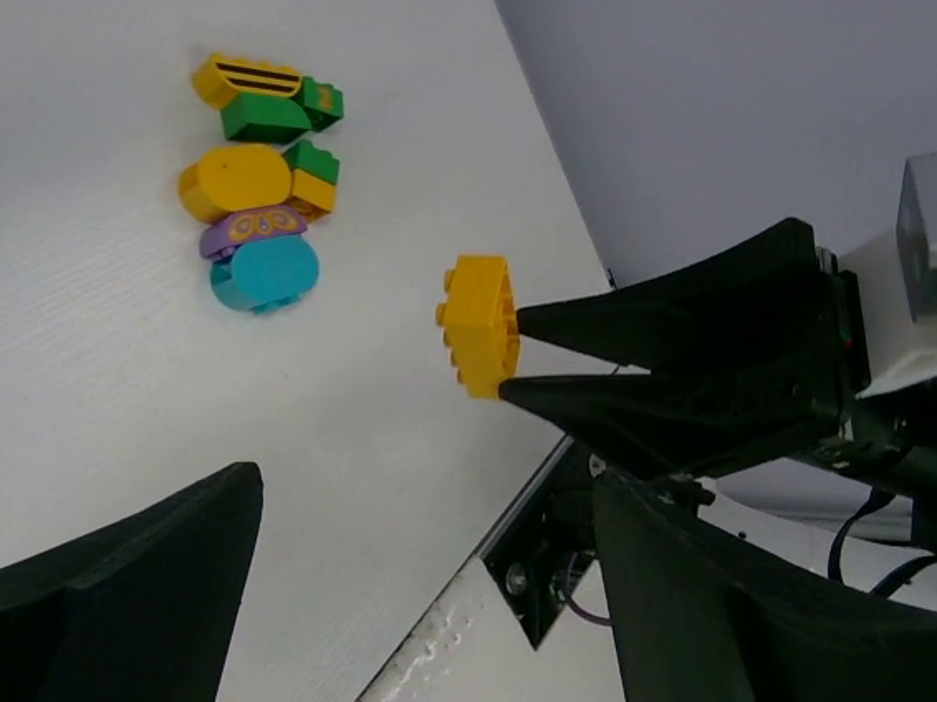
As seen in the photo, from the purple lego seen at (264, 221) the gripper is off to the right.
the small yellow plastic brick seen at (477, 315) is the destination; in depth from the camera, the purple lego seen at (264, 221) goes closer
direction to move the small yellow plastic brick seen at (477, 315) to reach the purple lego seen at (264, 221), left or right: left
